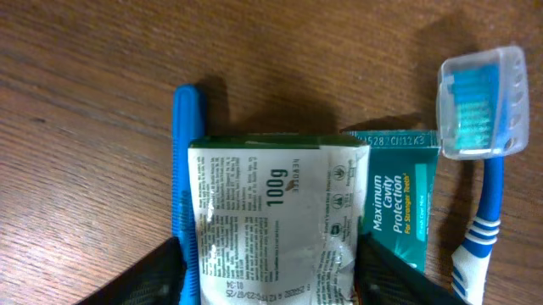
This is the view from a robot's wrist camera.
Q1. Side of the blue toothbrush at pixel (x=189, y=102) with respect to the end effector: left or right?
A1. Left.

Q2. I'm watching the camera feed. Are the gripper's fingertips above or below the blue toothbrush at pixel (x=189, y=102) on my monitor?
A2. Below.

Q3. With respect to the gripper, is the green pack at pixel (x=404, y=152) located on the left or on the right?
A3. Right.

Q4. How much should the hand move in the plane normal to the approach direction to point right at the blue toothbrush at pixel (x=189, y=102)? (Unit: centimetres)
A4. 2.9 cm to the left, then 4.5 cm up.

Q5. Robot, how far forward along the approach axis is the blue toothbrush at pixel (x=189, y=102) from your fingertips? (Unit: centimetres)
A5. Roughly 2.6 cm.

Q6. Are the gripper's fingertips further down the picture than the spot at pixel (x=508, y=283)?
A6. No.

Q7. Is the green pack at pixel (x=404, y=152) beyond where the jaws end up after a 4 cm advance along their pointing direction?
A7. No.

